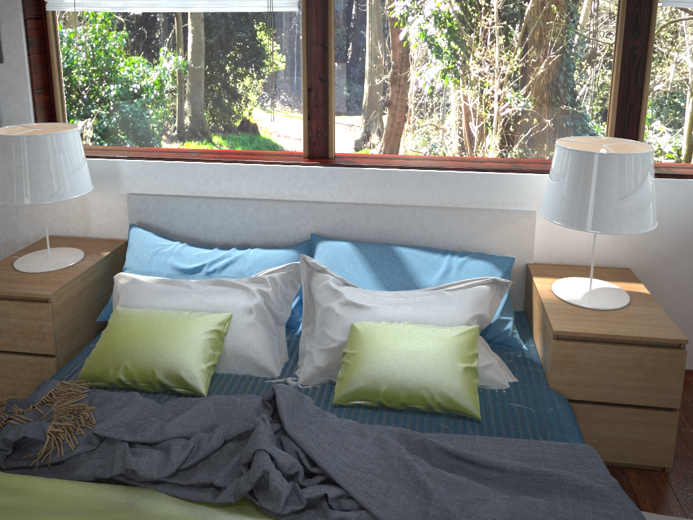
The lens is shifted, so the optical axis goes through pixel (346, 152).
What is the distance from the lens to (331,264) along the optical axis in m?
2.49

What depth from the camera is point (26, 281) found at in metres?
2.39

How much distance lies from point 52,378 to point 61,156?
33.4 inches

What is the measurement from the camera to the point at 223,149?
9.39ft

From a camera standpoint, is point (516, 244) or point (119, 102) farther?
point (119, 102)

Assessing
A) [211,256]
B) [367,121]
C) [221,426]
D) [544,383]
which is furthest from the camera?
[367,121]

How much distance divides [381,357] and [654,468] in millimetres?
1069

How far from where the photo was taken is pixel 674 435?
6.59 feet

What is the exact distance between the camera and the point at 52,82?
2.91 meters

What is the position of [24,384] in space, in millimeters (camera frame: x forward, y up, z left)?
(2362, -925, 1290)

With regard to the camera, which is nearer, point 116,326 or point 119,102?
point 116,326

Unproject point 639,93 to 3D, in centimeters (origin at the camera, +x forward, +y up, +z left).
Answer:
(253, 25, -126)

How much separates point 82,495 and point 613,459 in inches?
67.3

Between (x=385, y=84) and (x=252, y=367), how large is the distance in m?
1.33

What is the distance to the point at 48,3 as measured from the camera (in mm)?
2807

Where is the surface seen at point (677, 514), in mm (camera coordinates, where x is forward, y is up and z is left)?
(1883, -1152, -1056)

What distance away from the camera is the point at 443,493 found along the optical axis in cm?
138

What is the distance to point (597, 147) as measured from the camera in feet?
7.64

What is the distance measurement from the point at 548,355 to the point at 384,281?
68 cm

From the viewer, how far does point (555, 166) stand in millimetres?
2169

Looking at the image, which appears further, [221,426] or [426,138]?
[426,138]

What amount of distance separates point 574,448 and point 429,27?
5.60 ft

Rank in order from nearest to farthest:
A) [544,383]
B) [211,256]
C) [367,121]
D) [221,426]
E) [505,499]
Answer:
[505,499], [221,426], [544,383], [211,256], [367,121]
